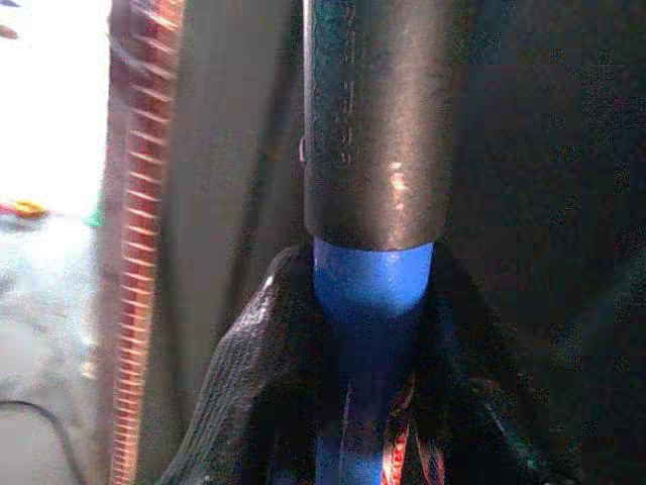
1. Estimate how far from the lens the spot at (44, 432) is. No need to be exact.
77 centimetres
2. Tell me how far into the scene the spot at (418, 65) sits, measured from the camera. No need to be exact.
6 centimetres
3. dist the spot at (418, 65) to the spot at (382, 333)? No need to be exact.
4 centimetres
4. Checking: how far is the spot at (431, 218) from my camera right now? No need to be exact.
6 centimetres
5. How far away from the viewer does the spot at (382, 333) sit? No need to be exact.
7 centimetres
